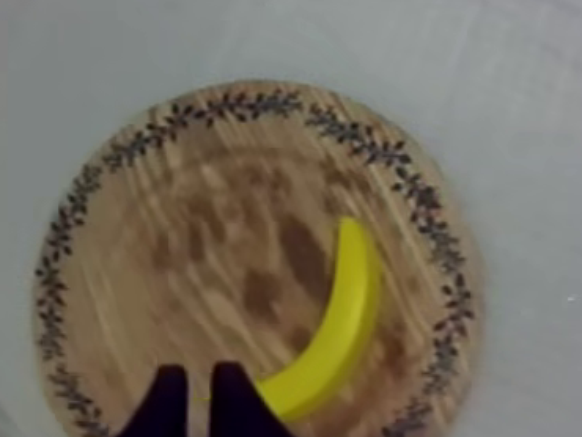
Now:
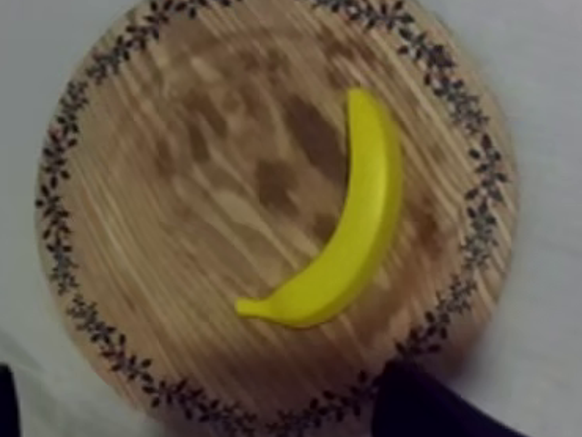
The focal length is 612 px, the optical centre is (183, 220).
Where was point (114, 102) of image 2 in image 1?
[123, 192]
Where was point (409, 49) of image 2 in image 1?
[402, 187]
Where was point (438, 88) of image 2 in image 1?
[422, 226]
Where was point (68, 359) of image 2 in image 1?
[40, 421]
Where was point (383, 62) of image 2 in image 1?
[376, 195]
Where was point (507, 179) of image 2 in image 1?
[473, 316]
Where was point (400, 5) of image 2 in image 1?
[400, 145]
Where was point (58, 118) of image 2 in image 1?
[70, 196]
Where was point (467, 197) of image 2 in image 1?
[435, 328]
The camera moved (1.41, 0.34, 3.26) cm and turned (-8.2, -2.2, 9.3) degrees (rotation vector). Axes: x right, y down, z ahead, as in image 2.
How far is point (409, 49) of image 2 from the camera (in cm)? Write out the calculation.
In image 1: (402, 187)
Lens distortion: too large to triangulate
Depth by eye ≈ 35.6 cm
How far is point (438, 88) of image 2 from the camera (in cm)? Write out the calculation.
In image 1: (422, 226)
Lens distortion: too large to triangulate
Depth by eye ≈ 34.9 cm
